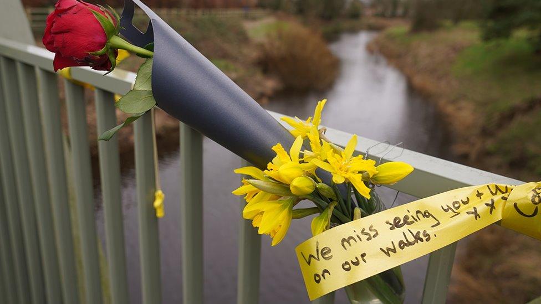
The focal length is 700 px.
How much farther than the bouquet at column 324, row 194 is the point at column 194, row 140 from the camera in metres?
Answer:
0.346 m
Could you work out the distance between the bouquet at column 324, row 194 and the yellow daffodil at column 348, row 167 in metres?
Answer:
0.055 m
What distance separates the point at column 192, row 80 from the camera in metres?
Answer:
0.926 m
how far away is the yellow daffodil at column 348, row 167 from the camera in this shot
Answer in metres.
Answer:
0.874 m
